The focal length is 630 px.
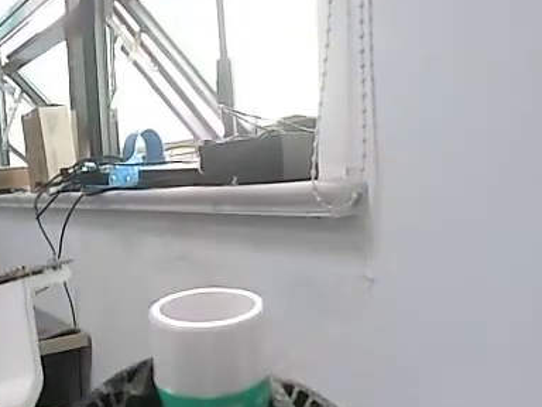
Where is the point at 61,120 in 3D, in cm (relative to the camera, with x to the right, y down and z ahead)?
(-50.3, -19.7, 153.4)

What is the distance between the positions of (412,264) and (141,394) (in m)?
0.450

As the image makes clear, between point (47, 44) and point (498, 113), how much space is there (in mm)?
1601

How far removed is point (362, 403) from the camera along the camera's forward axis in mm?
589

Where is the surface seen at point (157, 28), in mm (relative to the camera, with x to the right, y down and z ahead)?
(-216, -329, 1233)

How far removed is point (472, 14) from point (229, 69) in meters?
0.542

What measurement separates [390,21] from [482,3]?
0.092 m

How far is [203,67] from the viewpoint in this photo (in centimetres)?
109.8

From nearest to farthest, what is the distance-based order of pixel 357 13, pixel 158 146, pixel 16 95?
pixel 357 13
pixel 158 146
pixel 16 95

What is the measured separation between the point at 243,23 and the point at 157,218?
0.319 metres

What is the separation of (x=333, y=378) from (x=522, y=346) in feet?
0.700

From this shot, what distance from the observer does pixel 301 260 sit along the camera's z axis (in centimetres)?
66.3

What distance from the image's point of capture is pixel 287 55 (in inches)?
34.26

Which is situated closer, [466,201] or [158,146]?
[466,201]

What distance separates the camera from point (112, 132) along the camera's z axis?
140.1 cm

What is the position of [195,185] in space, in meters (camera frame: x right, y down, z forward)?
(-0.099, -0.023, 0.837)

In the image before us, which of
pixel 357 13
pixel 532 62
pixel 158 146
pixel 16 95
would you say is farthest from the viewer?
pixel 16 95

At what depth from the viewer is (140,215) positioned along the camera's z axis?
993 mm

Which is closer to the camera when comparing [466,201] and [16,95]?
[466,201]

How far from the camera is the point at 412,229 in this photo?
54.1 cm

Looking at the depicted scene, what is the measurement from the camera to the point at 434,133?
1.719 ft

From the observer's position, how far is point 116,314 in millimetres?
1083

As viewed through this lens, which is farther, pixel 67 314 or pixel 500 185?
pixel 67 314
